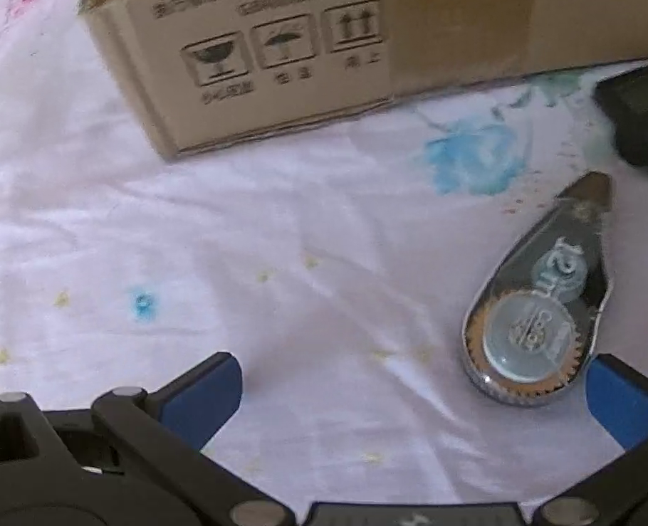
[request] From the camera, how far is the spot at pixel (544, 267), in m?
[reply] 0.146 metres.
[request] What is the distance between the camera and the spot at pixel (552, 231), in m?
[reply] 0.152 metres.
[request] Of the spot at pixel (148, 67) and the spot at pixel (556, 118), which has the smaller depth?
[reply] The spot at pixel (148, 67).
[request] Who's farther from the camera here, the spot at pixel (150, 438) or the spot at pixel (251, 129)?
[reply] The spot at pixel (251, 129).
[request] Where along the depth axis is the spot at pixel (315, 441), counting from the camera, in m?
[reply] 0.146 metres.
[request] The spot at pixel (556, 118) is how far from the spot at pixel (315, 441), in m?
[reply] 0.150 metres.
